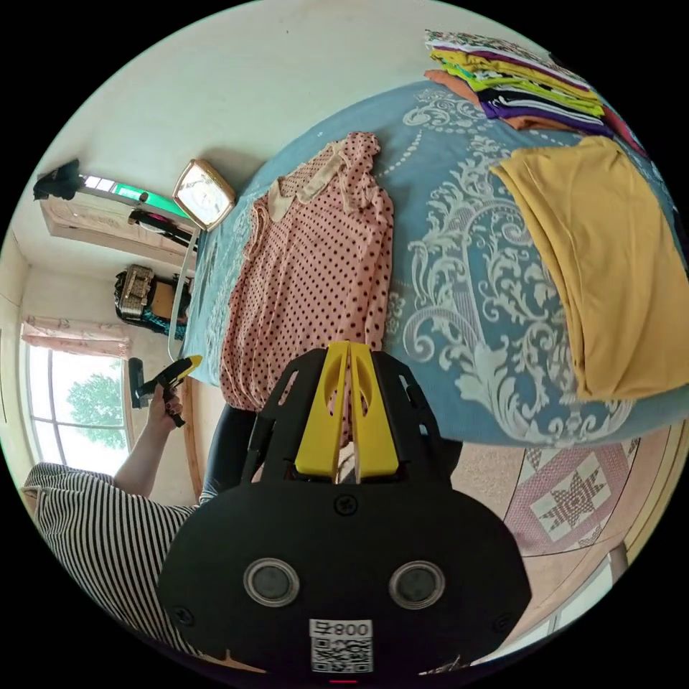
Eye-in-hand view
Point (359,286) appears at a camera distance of 29.6 centimeters.
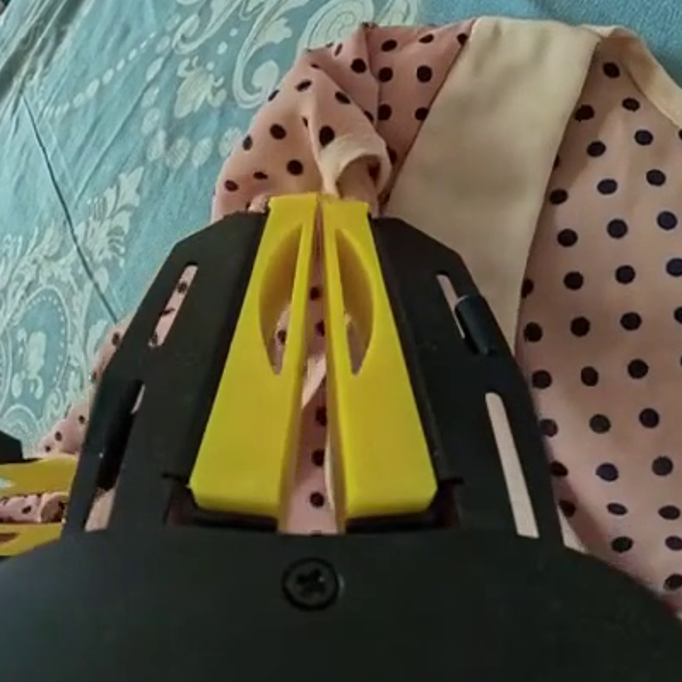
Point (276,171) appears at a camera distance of 21.4 centimeters.
